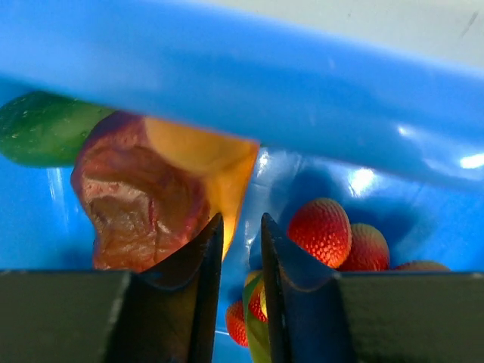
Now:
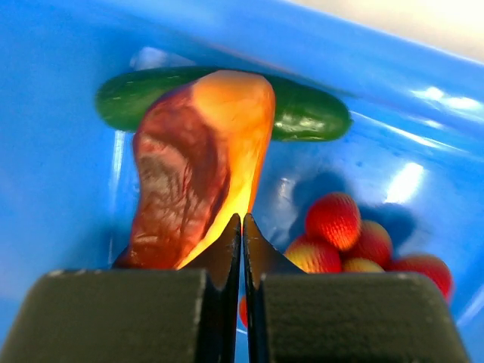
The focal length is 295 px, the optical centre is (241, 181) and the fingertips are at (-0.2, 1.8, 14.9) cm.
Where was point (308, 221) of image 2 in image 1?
[289, 235]
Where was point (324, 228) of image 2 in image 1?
[308, 246]
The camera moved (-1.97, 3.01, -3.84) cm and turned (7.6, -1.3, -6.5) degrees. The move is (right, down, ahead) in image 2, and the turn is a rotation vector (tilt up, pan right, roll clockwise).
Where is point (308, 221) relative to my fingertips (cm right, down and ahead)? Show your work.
Same point in image 1: (289, 235)
Lens distortion: small
Without the rotation = (289, 235) rotated by (-7.6, 1.3, 6.5) degrees = (289, 283)
Disparity in y = 283 - 221 = 62 px
Pixels from centre = 283 - 181 = 102 px
Depth = (focal length * move down - pixels from centre * move ahead) / disparity = (295 * 3.01 - 102 * (-3.84)) / 62 = (887.95 - (-391.68)) / 62 = 1279.63 / 62 = 20.6 cm
Right of the camera = (x - centre x) * depth / focal length = (308 - 241) * 20.6 / 295 = 4.7 cm
Down from the camera = (y - centre y) * depth / focal length = (221 - 181) * 20.6 / 295 = 2.8 cm
From the fingertips = (right, down, depth) - fingertips = (4.7, 2.8, 20.6) - (-0.2, 1.8, 14.9) = (4.9, 1.0, 5.7) cm
Would closing now pinch that exact spot? no
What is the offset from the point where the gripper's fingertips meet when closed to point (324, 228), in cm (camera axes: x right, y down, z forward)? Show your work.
Same point in image 1: (308, 246)
Lens distortion: small
Without the rotation = (308, 246) rotated by (-7.6, 1.3, 6.5) degrees = (308, 297)
Disparity in y = 297 - 228 = 69 px
Pixels from centre = 297 - 181 = 116 px
Depth = (focal length * move down - pixels from centre * move ahead) / disparity = (295 * 3.01 - 116 * (-3.84)) / 69 = (887.95 - (-445.44)) / 69 = 1333.39 / 69 = 19.3 cm
Right of the camera = (x - centre x) * depth / focal length = (324 - 241) * 19.3 / 295 = 5.4 cm
Down from the camera = (y - centre y) * depth / focal length = (228 - 181) * 19.3 / 295 = 3.1 cm
From the fingertips = (right, down, depth) - fingertips = (5.4, 3.1, 19.3) - (-0.2, 1.8, 14.9) = (5.6, 1.3, 4.4) cm
Would closing now pinch that exact spot? no
